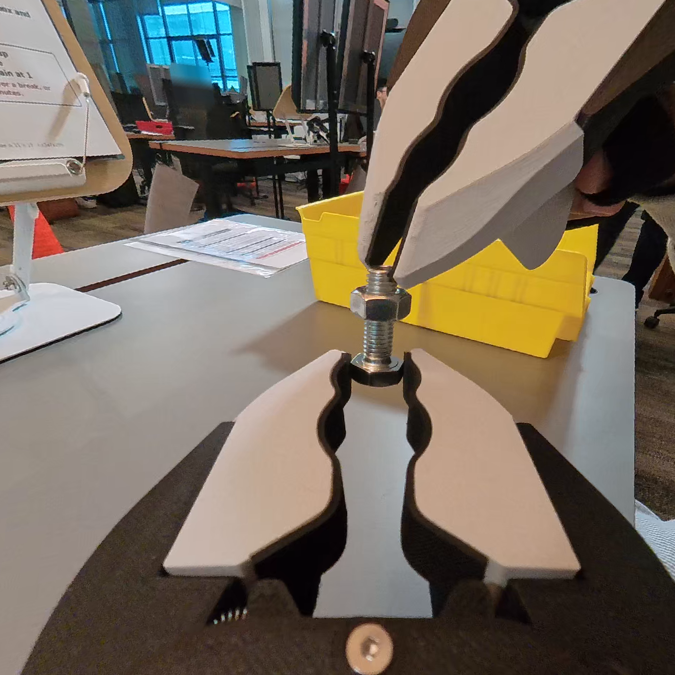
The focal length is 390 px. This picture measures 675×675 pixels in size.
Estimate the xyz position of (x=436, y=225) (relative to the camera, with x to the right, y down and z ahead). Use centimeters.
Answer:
(2.7, -2.8, 10.4)

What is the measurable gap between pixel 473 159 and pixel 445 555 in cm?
9.3

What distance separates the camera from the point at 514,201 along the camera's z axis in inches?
3.90

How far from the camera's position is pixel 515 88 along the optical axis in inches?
4.10

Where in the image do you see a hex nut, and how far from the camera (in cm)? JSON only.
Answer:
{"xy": [379, 303], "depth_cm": 11.7}

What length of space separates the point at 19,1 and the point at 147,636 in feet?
1.63

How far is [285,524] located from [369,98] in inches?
62.72

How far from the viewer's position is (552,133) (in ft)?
0.30

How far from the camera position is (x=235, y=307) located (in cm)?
46.8

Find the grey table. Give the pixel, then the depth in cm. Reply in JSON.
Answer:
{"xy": [87, 447], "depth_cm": 26.7}

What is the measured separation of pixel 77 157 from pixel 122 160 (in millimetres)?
43

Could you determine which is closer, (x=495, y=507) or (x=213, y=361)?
(x=495, y=507)

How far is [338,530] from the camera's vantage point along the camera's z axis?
73 millimetres

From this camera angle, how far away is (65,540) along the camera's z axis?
204 mm

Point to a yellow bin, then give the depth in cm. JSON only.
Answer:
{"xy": [491, 314], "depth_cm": 35.9}

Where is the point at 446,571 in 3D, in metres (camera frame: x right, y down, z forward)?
(0.020, 0.042, 0.064)

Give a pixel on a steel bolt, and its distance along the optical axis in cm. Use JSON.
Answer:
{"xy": [377, 335], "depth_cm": 12.2}

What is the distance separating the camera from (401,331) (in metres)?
0.41

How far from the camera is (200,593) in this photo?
0.191 ft

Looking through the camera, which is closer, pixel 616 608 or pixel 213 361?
pixel 616 608
